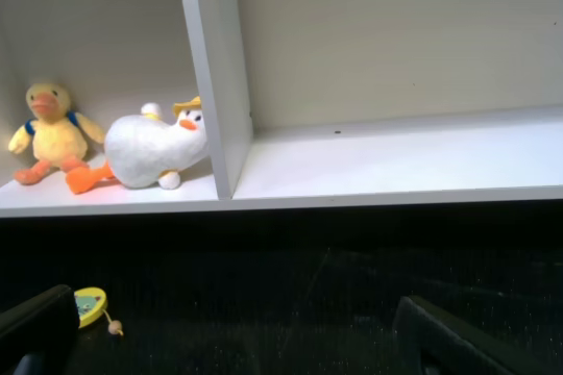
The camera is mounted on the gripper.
### How far is the little yellow drum rattle displaced sideways from the gripper fingers? Report lengths in cm.
Left: 15.6 cm

### How far must I push the gripper forward so the fingertips line up with the little yellow drum rattle? Report lengths in cm.
17.6 cm

### From the hand camera, give the little yellow drum rattle's vertical offset from the gripper centerline. Report lengths in cm.
Down: 18.4 cm

